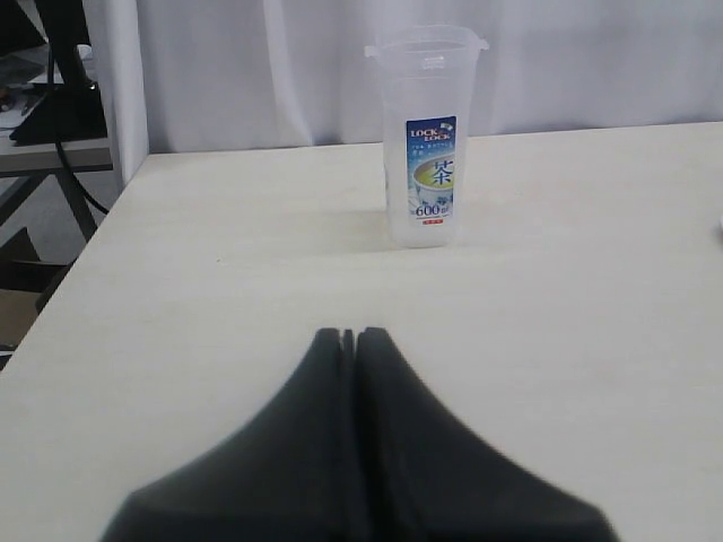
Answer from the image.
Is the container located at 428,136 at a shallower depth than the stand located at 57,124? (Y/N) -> Y
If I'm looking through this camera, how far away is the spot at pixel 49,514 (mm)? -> 297 millimeters
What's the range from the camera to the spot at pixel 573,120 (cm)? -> 68 centimeters
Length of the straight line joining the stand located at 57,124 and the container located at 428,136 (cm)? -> 57 centimeters
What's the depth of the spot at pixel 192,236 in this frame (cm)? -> 52 centimeters
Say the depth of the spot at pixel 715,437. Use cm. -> 31 centimeters
